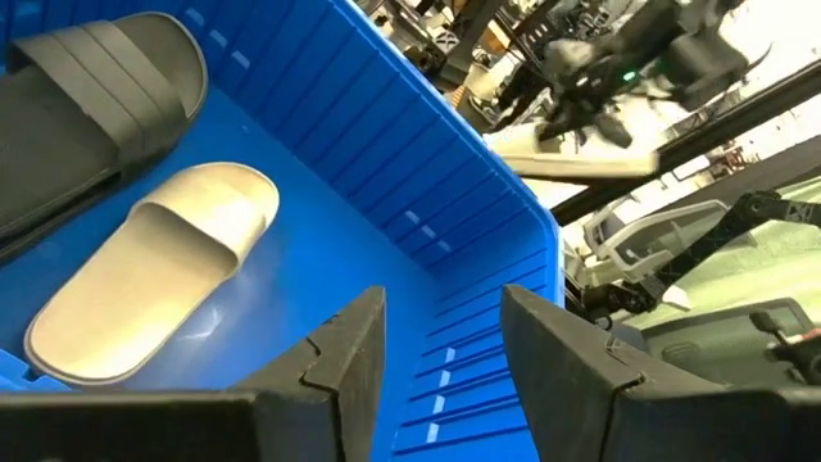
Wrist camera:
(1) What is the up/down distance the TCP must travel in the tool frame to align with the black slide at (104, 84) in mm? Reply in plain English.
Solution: Looks like 56 millimetres up.
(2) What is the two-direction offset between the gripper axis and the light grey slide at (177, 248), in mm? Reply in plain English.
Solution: Aligning the claw with the light grey slide at (177, 248) in the gripper's frame takes 214 millimetres left and 78 millimetres down.
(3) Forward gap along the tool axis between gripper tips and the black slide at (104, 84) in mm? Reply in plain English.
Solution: Around 211 millimetres to go.
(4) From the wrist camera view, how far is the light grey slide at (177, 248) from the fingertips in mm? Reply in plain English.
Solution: The gap is 327 millimetres.
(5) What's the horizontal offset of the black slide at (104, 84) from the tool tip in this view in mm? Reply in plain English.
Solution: 229 millimetres left to line up with the black slide at (104, 84).
